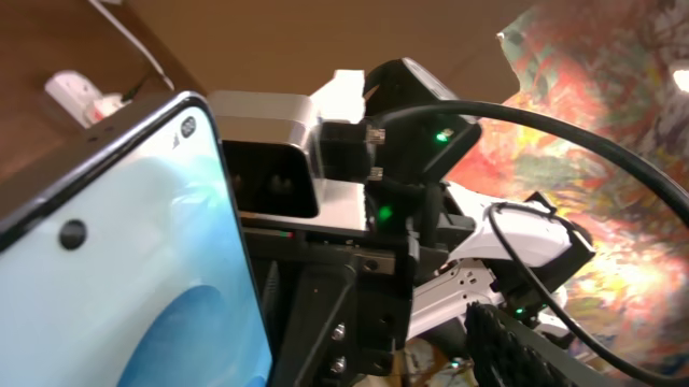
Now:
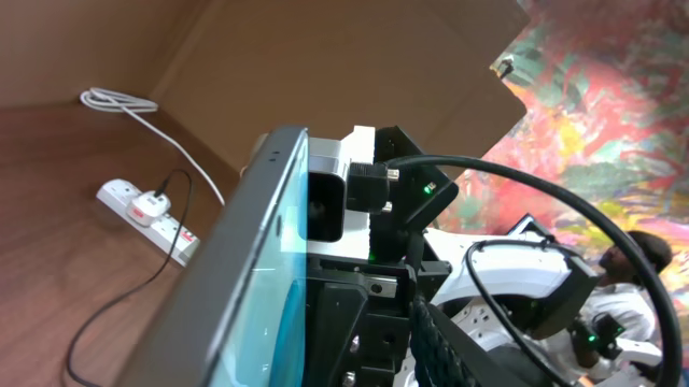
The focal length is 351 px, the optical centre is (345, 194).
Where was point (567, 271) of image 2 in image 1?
[569, 244]
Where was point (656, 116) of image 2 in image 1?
[605, 122]
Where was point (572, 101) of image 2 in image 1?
[539, 92]
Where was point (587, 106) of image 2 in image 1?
[551, 100]
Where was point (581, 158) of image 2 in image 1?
[534, 149]
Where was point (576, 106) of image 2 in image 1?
[541, 98]
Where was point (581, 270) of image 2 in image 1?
[583, 244]
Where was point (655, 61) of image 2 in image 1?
[617, 70]
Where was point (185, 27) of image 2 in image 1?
out of view
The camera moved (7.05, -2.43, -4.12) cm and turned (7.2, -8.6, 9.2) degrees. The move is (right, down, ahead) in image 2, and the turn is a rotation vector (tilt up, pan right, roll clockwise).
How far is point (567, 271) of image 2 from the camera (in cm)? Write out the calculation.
Same point in image 1: (569, 244)
Lens distortion: small
With the camera's turn undone = (569, 244) rotated by (-7.2, 8.6, -9.2) degrees = (668, 252)
Shift in x = 668 - 567 = 101 px
Pixels from centre = 668 - 345 = 323 px
Depth = (focal length * move right - pixels from centre * move ahead) / shift = (351 * 7.05 - 323 * (-4.12)) / 101 = (2474.55 - (-1330.76)) / 101 = 3805.31 / 101 = 37.7 cm
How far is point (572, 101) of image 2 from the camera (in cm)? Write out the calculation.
Same point in image 1: (539, 92)
Lens distortion: small
With the camera's turn undone = (539, 92) rotated by (-7.2, 8.6, -9.2) degrees = (588, 95)
Shift in x = 588 - 572 = 16 px
Pixels from centre = 588 - 345 = 243 px
Depth = (focal length * move right - pixels from centre * move ahead) / shift = (351 * 7.05 - 243 * (-4.12)) / 16 = (2474.55 - (-1001.16)) / 16 = 3475.71 / 16 = 217.2 cm
